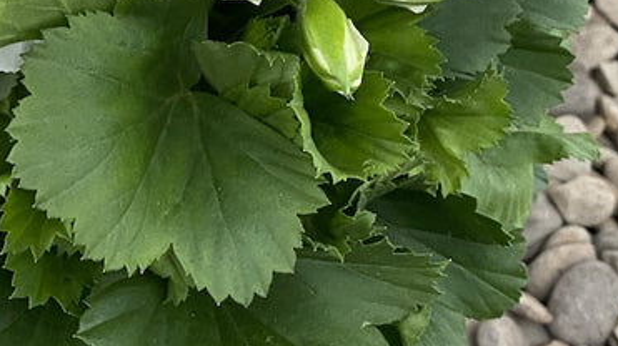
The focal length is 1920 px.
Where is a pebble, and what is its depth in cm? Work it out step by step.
Position in the image: (585, 303)
Endpoints: (570, 343), (600, 261)
Size in the image = sqrt((600 - 570)**2 + (343 - 261)**2) = 87 px
Actual size ~ 2.6 cm
Distance from the camera = focal length * actual size / size in the image = 1920 * 2.6 / 87 = 57.4 cm
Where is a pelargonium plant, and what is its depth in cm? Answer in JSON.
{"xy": [129, 25], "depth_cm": 39.0}
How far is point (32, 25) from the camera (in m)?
0.388
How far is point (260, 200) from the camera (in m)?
0.391
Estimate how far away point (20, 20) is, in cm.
38.4
